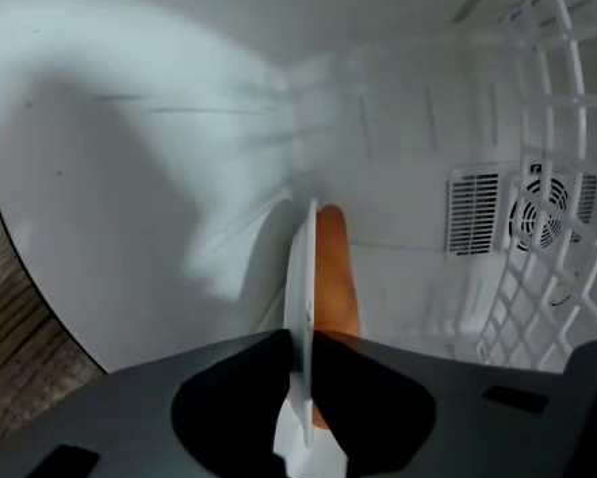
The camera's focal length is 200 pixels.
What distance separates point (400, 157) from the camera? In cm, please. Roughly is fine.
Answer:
Around 17 centimeters
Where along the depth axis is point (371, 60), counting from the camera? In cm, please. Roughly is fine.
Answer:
Around 14 centimeters
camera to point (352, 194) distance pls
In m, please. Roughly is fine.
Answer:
Around 0.20 meters
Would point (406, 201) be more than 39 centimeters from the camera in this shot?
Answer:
Nope
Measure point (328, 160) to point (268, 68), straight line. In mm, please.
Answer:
Around 99 millimeters
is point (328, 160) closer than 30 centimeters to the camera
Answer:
Yep
